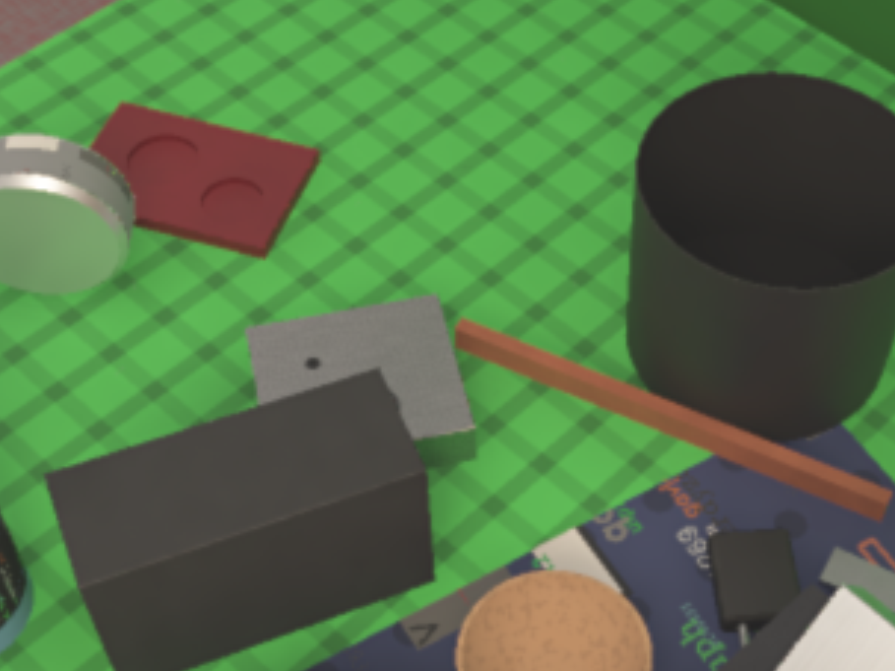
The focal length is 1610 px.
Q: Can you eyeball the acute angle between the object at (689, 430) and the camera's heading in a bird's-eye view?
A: 59°
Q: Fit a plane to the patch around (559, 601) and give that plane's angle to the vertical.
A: 40°
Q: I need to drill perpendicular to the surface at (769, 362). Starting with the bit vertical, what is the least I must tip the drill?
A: 89°
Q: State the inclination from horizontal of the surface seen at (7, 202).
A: 89°
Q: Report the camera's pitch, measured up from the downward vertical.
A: 39°
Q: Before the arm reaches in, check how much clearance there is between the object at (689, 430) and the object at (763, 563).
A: 1.3 inches
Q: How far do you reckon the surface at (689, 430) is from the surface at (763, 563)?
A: 3.2 inches
